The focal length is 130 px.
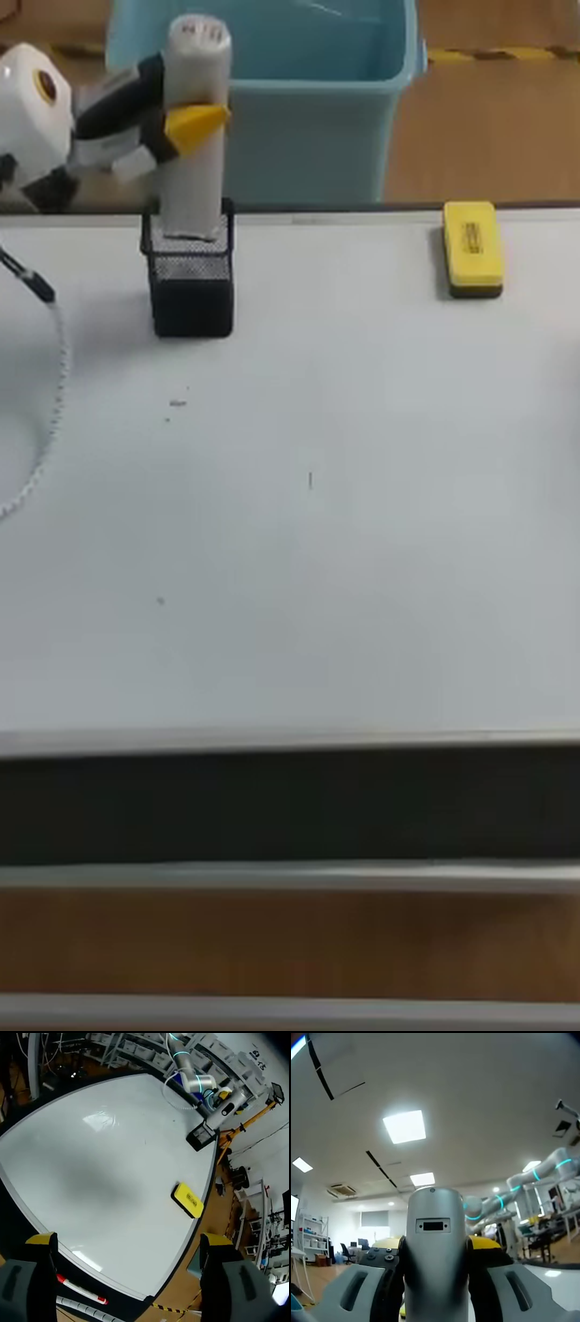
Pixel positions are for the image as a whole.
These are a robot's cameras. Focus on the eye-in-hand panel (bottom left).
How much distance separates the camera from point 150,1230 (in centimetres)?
27.6

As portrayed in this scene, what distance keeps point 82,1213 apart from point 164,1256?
0.216m

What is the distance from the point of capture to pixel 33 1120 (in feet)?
0.730

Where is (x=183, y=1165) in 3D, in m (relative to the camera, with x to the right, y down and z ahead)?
(0.131, -0.041, 0.406)

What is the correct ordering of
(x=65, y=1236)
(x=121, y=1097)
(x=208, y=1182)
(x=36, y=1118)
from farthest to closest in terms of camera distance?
(x=208, y=1182) → (x=121, y=1097) → (x=36, y=1118) → (x=65, y=1236)

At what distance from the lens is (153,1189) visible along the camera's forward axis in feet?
1.043

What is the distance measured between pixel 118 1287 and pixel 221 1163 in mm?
2700

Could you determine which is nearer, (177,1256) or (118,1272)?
(118,1272)

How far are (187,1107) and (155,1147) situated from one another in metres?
0.446

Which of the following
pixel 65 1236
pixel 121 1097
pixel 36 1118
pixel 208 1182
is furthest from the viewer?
pixel 208 1182

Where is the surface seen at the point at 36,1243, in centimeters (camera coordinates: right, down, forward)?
(-7.1, 4.5, 5.4)

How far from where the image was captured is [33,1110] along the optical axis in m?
0.227

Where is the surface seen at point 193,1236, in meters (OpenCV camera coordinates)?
(0.151, 0.172, 0.330)

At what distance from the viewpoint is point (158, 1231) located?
28.3cm

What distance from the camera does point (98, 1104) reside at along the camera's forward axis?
1.110 feet

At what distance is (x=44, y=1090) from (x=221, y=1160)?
3.022 m

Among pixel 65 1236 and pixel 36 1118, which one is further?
pixel 36 1118

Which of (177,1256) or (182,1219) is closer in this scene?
(177,1256)

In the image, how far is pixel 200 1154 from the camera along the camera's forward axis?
0.480m

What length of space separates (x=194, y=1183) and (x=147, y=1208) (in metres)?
0.197

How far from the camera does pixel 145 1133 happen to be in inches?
14.81

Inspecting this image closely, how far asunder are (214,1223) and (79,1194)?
1857 mm

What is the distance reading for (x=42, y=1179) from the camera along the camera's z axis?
20.3cm
